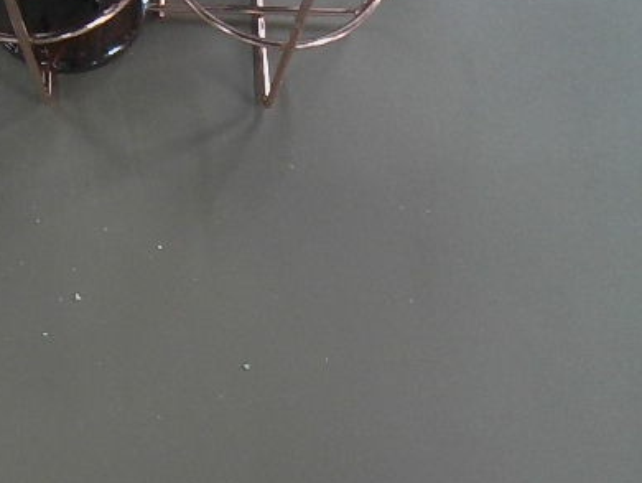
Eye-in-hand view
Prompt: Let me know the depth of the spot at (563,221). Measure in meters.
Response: 0.344 m.

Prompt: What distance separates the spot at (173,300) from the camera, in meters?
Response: 0.300 m.

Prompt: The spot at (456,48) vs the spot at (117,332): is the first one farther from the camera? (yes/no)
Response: Yes.

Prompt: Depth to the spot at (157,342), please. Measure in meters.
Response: 0.296 m.

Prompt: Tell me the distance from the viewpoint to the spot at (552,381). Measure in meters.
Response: 0.328 m.

